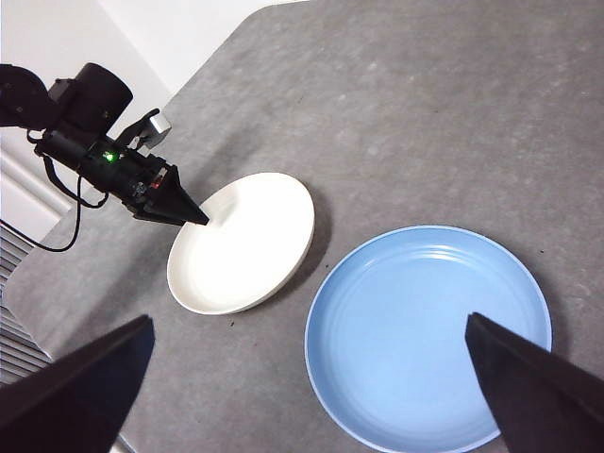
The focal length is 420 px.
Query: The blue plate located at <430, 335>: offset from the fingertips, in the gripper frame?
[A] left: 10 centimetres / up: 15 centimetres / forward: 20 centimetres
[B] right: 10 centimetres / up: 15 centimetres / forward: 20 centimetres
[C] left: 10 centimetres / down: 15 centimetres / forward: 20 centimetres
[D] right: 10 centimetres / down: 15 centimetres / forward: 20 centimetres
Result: [D] right: 10 centimetres / down: 15 centimetres / forward: 20 centimetres
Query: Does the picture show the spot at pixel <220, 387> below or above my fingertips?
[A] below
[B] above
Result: [A] below
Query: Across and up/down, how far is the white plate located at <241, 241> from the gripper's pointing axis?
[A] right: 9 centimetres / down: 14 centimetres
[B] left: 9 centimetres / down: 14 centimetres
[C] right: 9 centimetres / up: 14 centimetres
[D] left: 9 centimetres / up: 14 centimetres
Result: [B] left: 9 centimetres / down: 14 centimetres
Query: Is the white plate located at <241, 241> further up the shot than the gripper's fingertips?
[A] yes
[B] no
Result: [A] yes
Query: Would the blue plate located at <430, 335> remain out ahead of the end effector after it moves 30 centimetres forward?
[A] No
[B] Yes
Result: [A] No
